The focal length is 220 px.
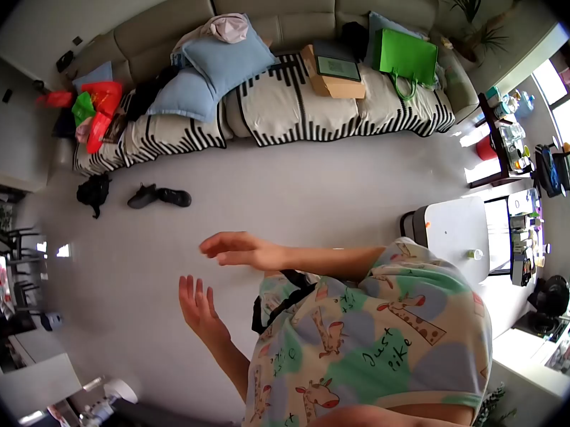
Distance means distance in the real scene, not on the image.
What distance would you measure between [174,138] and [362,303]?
139.6 cm

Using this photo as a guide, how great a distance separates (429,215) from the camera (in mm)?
1043

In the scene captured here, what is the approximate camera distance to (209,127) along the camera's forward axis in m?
1.179

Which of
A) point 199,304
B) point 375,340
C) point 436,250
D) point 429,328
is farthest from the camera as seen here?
point 436,250

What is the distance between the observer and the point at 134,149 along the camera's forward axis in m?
1.204

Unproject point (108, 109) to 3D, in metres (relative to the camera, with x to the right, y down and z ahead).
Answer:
(-1.353, -0.805, 1.129)

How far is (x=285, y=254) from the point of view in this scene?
357 mm

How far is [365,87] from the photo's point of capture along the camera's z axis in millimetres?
1058

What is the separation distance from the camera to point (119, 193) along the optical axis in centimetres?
152.4

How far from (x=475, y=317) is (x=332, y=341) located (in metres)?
0.161

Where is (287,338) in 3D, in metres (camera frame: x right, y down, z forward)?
(0.003, 0.180, 0.279)

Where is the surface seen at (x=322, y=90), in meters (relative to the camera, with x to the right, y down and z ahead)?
(0.204, -0.658, 1.027)

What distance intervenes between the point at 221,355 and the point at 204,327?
0.069 meters

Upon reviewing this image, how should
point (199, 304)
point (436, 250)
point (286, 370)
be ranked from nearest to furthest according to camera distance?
1. point (286, 370)
2. point (199, 304)
3. point (436, 250)

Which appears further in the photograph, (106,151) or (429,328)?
(106,151)

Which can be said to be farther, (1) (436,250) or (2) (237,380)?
(1) (436,250)

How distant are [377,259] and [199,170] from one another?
57.38 inches

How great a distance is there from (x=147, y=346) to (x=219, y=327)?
2173mm

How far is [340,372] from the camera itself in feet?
0.576

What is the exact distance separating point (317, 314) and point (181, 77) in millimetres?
1388

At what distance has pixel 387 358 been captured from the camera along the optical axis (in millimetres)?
160

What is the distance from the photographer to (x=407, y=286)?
0.211 metres
